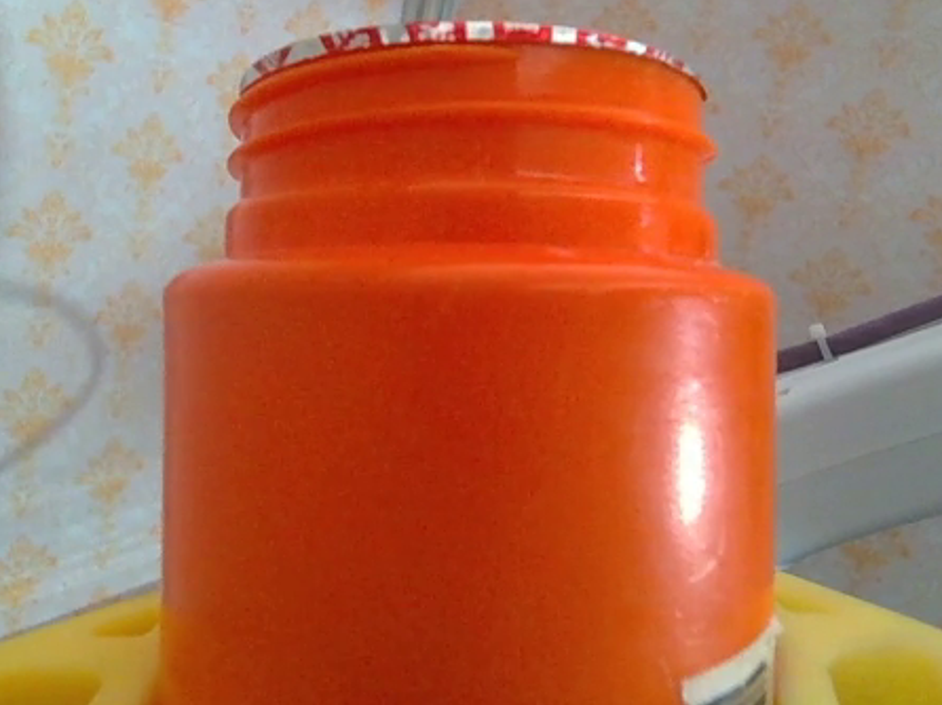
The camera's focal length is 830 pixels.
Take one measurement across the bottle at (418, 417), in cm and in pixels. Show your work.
Real span ~ 4.3 cm
Edge pixels: (168, 415), (772, 420)
Span in pixels = sqrt((772 - 168)**2 + (420 - 415)**2) = 604 px
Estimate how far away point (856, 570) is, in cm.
63.5
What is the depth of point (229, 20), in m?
0.639
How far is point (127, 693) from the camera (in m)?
0.063
